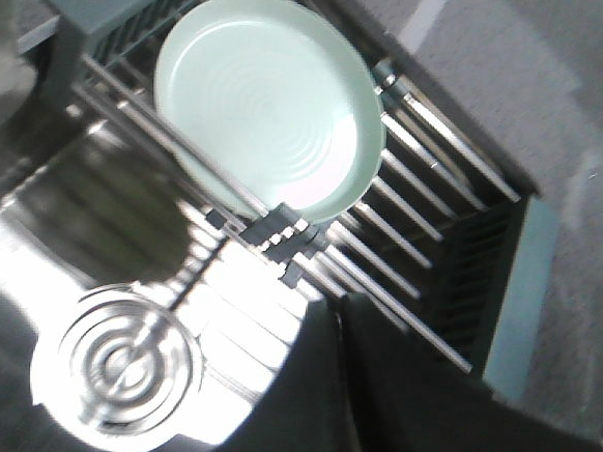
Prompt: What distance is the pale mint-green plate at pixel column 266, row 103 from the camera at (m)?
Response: 0.397

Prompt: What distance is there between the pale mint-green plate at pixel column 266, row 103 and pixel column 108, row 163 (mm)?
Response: 151

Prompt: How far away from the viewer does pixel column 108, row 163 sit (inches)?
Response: 17.2

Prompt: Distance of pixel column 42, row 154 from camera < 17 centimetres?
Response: No.

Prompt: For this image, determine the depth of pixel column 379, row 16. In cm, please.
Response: 43.1

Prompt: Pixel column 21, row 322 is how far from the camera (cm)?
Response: 39.2

